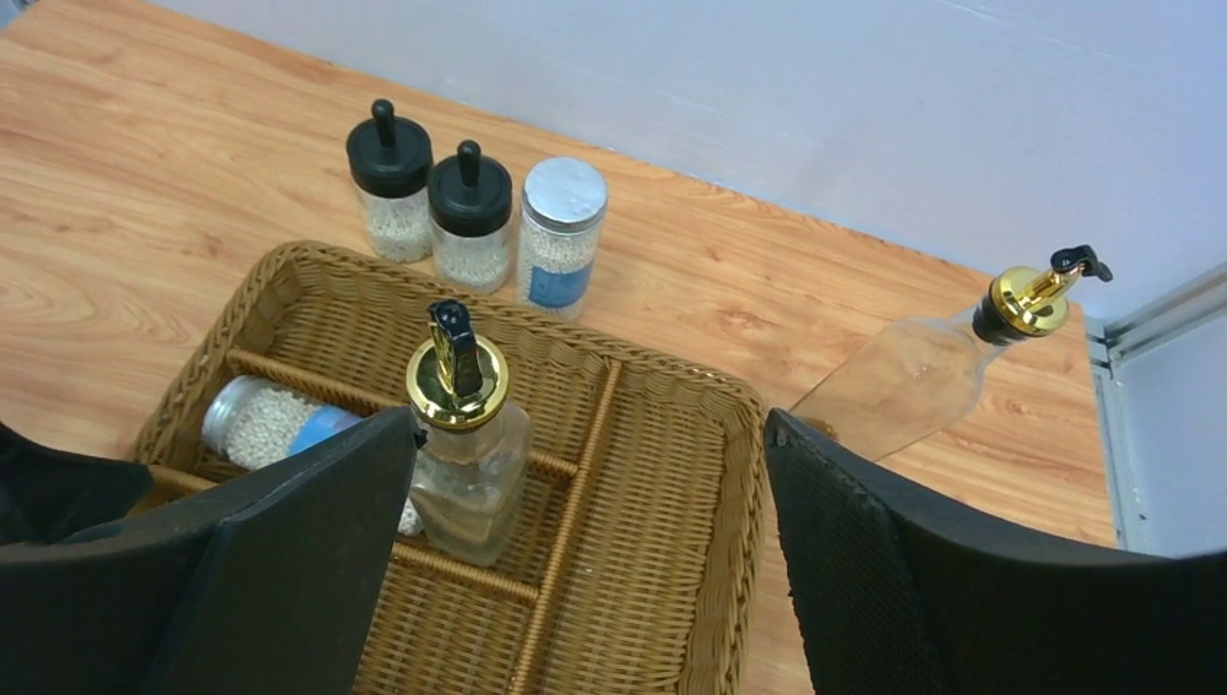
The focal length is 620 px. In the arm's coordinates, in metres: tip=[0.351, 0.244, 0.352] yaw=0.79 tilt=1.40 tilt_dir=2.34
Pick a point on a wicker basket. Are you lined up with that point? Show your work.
Wicker basket: pixel (606, 611)
Spot straight below the gripper: (533, 599)
Offset right in the image ≈ 0.054 m
Offset up in the image ≈ 0.000 m
Image right, in the arm's axes = (cos(yaw), sin(yaw)) = (cos(0.79), sin(0.79)) = (0.704, 0.710)
Image up, in the arm's axes = (-sin(yaw), cos(yaw)) = (-0.710, 0.704)
Move = offset right · image right + offset up · image up = 0.054 · (0.704, 0.710) + 0.000 · (-0.710, 0.704) = (0.038, 0.038) m
New position = tip + move = (0.351, 0.244) + (0.038, 0.038) = (0.389, 0.282) m
Length of the move = √(0.038² + 0.038²) = 0.054 m
Lined up (within 0.02 m)? 0.054 ≥ 0.02, so no
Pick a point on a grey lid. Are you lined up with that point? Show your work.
Grey lid: pixel (565, 184)
Spot straight below the gripper: (533, 599)
Offset right in the image ≈ 0.001 m
Offset up in the image ≈ 0.245 m
Image right, in the arm's axes = (cos(yaw), sin(yaw)) = (cos(0.79), sin(0.79)) = (0.704, 0.710)
Image up, in the arm's axes = (-sin(yaw), cos(yaw)) = (-0.710, 0.704)
Move = offset right · image right + offset up · image up = 0.001 · (0.704, 0.710) + 0.245 · (-0.710, 0.704) = (-0.173, 0.173) m
New position = tip + move = (0.351, 0.244) + (-0.173, 0.173) = (0.178, 0.417) m
Length of the move = √((-0.173)² + 0.173²) = 0.245 m
Lined up (within 0.02 m)? 0.245 ≥ 0.02, so no
